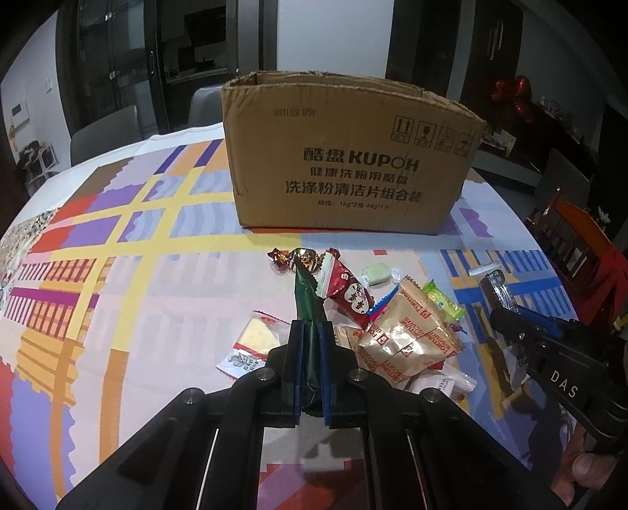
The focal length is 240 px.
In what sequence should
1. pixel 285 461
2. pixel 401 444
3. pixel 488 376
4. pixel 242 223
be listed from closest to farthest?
pixel 401 444, pixel 285 461, pixel 488 376, pixel 242 223

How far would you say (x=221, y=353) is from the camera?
16.6 cm

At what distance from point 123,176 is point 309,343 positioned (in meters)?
0.514

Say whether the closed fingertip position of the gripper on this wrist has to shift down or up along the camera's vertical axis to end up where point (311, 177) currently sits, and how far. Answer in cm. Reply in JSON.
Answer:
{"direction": "up", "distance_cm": 11.3}

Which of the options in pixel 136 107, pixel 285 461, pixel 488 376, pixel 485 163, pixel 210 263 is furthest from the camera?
pixel 485 163

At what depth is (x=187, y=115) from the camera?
2.530 m

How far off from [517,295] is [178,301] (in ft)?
1.199

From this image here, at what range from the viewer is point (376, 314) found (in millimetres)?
176

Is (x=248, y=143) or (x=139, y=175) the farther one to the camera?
(x=139, y=175)

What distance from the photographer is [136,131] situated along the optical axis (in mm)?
550

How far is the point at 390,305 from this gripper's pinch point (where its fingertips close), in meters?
0.056

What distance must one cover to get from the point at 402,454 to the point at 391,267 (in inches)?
7.90

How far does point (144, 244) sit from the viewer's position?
0.771ft

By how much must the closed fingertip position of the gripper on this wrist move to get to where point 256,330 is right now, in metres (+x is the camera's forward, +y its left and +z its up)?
(0.040, 0.040, -0.013)

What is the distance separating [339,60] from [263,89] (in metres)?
1.233

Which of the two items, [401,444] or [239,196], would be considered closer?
[401,444]

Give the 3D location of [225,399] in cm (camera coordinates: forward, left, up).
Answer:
(6.4, 2.7, -4.2)

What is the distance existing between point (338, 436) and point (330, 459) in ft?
0.060

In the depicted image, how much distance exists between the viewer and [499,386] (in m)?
0.145

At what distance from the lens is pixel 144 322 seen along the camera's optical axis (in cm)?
17.5

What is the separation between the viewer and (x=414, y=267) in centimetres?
22.9

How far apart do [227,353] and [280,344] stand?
0.042m

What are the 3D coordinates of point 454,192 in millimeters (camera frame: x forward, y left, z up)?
(206, -146, 76)

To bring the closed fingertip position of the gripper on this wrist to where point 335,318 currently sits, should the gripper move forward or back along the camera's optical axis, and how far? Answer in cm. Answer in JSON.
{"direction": "forward", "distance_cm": 4.9}

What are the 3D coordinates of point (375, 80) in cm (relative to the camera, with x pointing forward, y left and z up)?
(23.2, -8.2, 23.8)

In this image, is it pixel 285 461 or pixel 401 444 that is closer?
pixel 401 444

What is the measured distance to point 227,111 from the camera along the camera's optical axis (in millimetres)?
150
